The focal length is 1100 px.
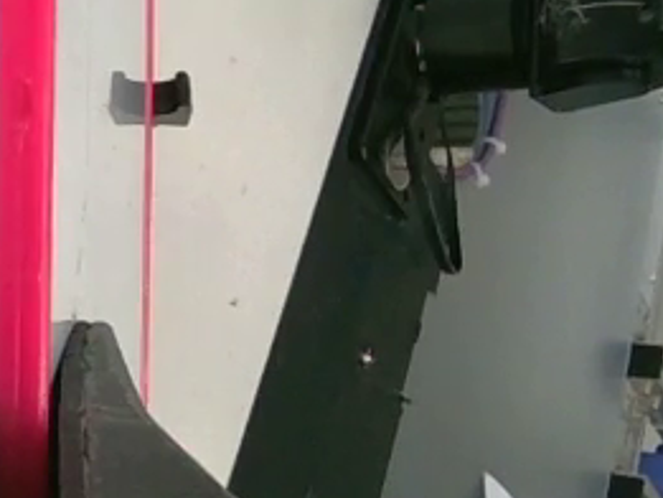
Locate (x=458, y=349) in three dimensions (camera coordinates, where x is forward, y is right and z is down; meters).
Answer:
(0.699, 0.072, 0.060)

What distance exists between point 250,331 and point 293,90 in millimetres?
118

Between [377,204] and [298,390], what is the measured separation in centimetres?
11.9

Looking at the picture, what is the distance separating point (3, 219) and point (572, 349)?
0.817 meters

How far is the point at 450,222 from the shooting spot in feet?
2.209

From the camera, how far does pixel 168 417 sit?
0.448 metres

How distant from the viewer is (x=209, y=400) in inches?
18.62

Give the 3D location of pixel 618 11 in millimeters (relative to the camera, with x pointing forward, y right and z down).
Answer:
(552, 129, -111)

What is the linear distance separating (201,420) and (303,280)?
0.325 feet

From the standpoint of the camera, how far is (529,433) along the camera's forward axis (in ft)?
2.658

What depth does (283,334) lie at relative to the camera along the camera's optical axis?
0.523 m

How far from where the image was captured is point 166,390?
1.462 feet

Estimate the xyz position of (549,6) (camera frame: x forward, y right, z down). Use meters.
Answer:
(0.574, 0.103, -0.120)

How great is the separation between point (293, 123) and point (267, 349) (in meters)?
0.108

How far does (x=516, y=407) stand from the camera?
0.790 meters

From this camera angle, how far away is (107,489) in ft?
0.285

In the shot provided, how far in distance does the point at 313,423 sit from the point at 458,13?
0.231 meters

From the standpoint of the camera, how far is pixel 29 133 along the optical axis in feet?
0.332
